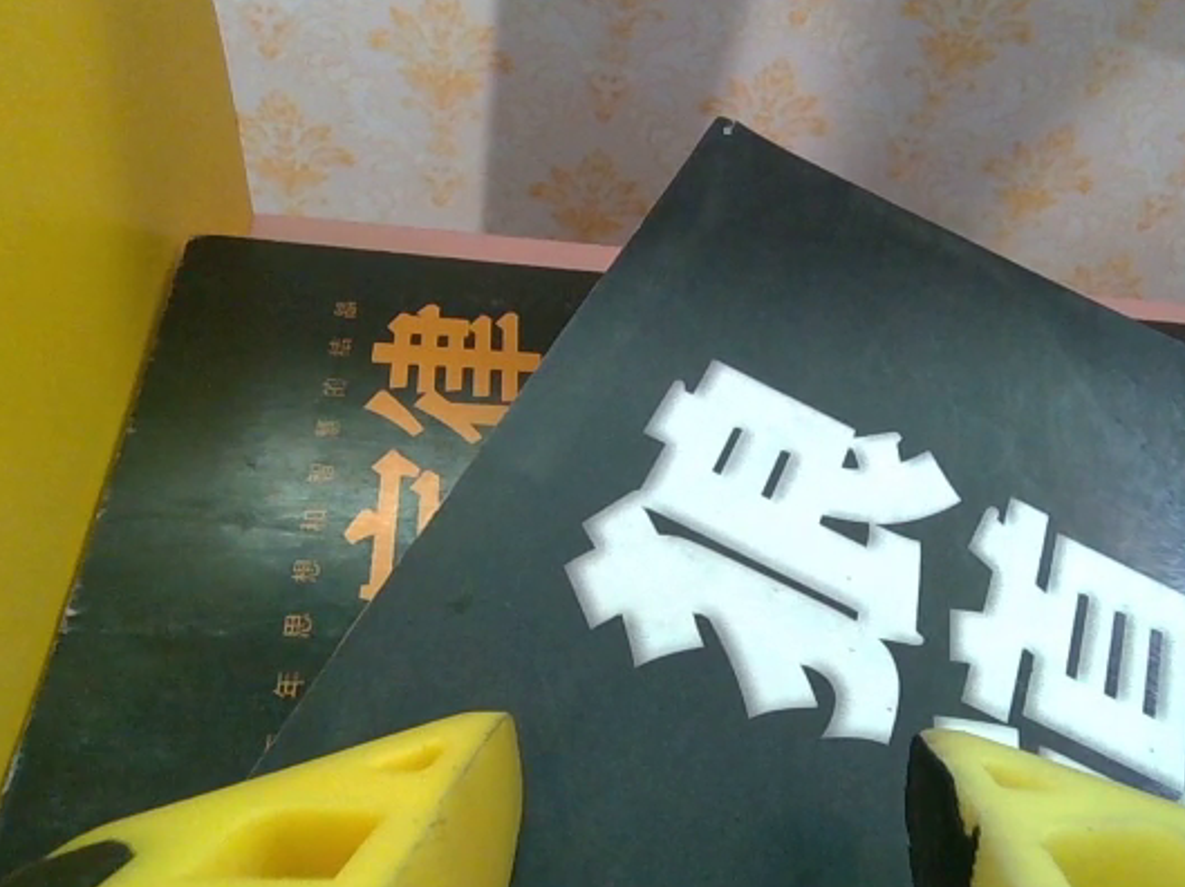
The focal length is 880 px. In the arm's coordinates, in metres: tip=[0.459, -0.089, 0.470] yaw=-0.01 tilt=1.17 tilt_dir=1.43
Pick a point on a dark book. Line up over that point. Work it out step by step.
Dark book: pixel (325, 384)
Going straight down, the gripper lands at: (703, 790)
Offset right in the picture: about -0.057 m
Offset up in the picture: about 0.062 m
Picture right, in the arm's axes = (cos(yaw), sin(yaw)) = (cos(-0.01), sin(-0.01)) = (1.000, -0.010)
Picture up, in the arm's axes = (-sin(yaw), cos(yaw)) = (0.010, 1.000)
Move = offset right * picture right + offset up * picture up = -0.057 * (1.000, -0.010) + 0.062 * (0.010, 1.000) = (-0.056, 0.063) m
Target = tip + move = (0.459, -0.089) + (-0.056, 0.063) = (0.403, -0.026) m
Length of the move = sqrt((-0.056)^2 + 0.063^2) = 0.084 m
Already lined up (within 0.02 m)? 0.084 >= 0.02, so no
